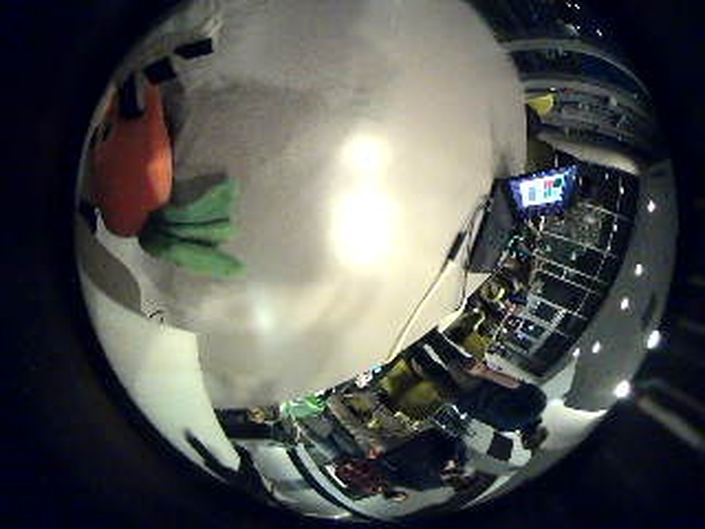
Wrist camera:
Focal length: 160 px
The scene depth at pixel (307, 245) is 152 millimeters.
The distance between the camera and pixel (360, 347) comes out to 236 millimeters.
The distance between the lens and pixel (468, 210) is 318 millimeters.
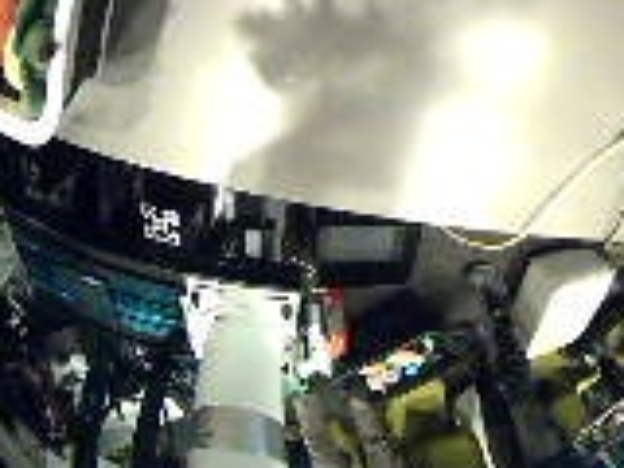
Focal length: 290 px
The scene depth at pixel (466, 142) is 303 millimeters.
The distance between the camera and pixel (606, 79) comes out to 225 millimeters.
The distance between the lens and pixel (547, 395) is 1895 millimeters.
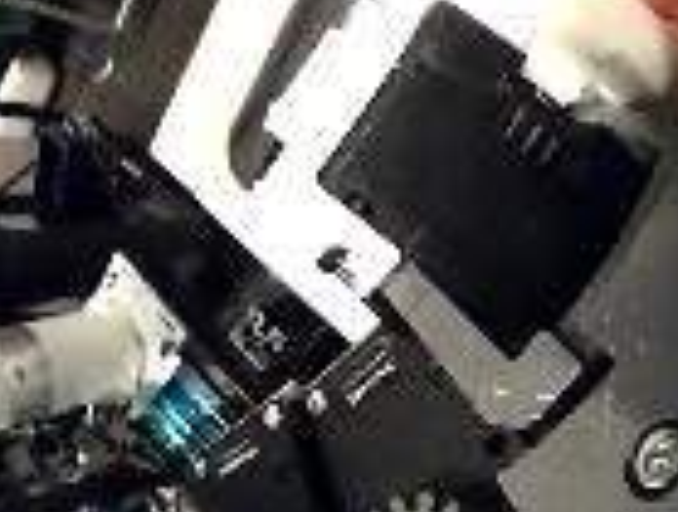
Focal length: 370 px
The scene depth at pixel (80, 51) is 1232 millimeters.
The distance between the camera and pixel (168, 70) comes out to 1089 millimeters.
The distance between the lens and pixel (148, 416) is 394 millimeters.
